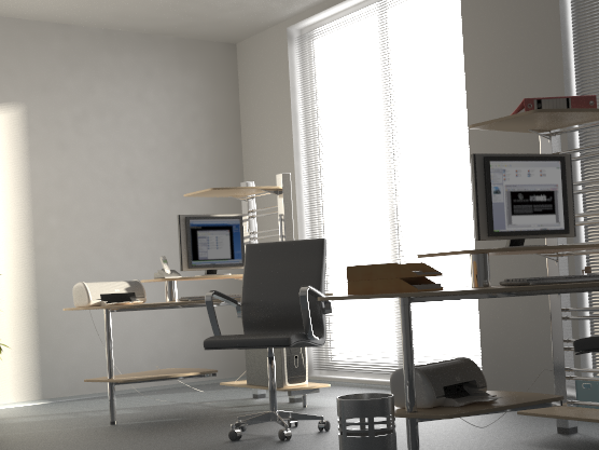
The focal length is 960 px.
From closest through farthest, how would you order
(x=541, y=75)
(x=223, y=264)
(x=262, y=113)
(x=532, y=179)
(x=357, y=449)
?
(x=357, y=449)
(x=532, y=179)
(x=541, y=75)
(x=223, y=264)
(x=262, y=113)

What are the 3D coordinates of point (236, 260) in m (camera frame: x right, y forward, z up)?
(-0.43, 6.55, -0.25)

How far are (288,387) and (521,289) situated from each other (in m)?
2.96

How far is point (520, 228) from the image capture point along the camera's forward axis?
13.7ft

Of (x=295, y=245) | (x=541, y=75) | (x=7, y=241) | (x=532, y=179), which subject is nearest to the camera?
(x=532, y=179)

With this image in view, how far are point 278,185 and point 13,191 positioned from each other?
86.9 inches

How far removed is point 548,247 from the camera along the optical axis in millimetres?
3983

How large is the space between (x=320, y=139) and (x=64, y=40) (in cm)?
220

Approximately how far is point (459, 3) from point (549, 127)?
2.19 meters

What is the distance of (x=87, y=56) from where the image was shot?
783 centimetres

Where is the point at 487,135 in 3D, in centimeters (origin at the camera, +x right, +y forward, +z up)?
(120, 614, 57)

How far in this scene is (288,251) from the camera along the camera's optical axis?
540 cm

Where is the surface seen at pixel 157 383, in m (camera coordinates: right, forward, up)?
(-1.18, 7.91, -1.32)

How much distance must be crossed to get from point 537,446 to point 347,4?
13.9 feet

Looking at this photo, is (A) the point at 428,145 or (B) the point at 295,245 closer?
(B) the point at 295,245

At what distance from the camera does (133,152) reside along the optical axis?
798 cm

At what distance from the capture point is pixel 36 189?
24.5 ft

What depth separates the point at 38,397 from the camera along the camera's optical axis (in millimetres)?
7329

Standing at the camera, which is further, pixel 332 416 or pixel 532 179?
pixel 332 416

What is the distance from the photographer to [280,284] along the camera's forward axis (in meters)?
5.33

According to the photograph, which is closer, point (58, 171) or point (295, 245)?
point (295, 245)

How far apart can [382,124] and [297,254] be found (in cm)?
203

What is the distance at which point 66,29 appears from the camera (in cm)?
774
